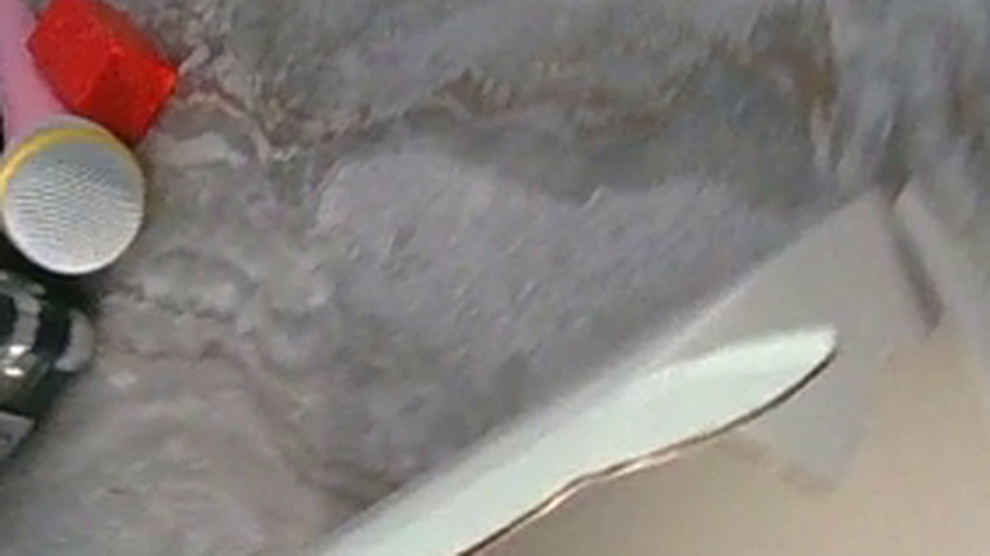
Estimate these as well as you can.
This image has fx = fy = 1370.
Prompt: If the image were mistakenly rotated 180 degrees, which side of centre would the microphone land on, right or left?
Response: Right.

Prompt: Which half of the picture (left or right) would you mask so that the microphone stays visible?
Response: Right.

